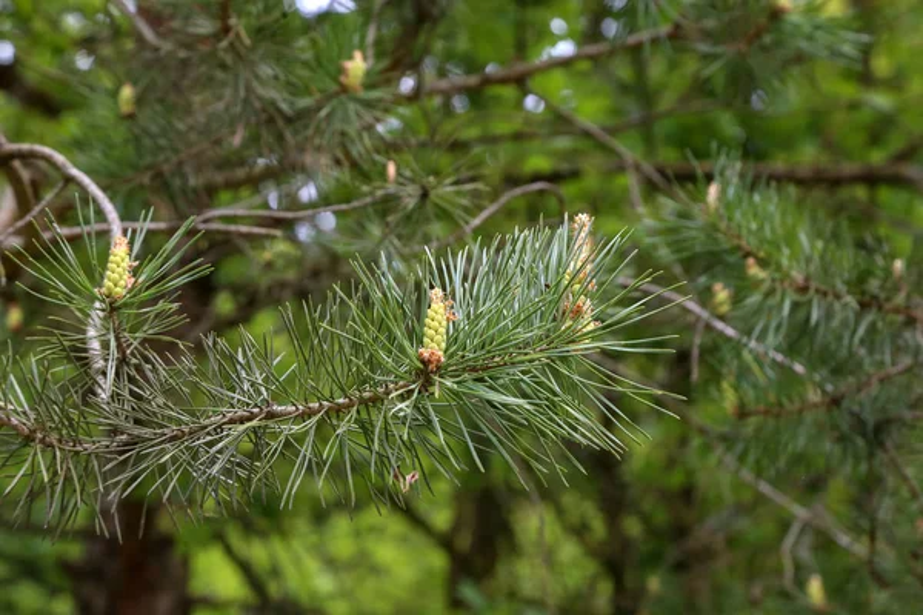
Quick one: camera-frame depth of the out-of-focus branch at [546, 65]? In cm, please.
75.4 centimeters.
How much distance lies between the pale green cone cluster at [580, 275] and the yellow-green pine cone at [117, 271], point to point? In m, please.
Roughly 0.157 meters.
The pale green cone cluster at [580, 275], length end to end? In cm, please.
Best guess, 3.9 centimeters.
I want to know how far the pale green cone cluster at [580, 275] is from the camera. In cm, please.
Maybe 43.8 centimeters.
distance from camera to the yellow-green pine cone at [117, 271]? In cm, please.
It's roughly 42.9 centimeters from the lens.
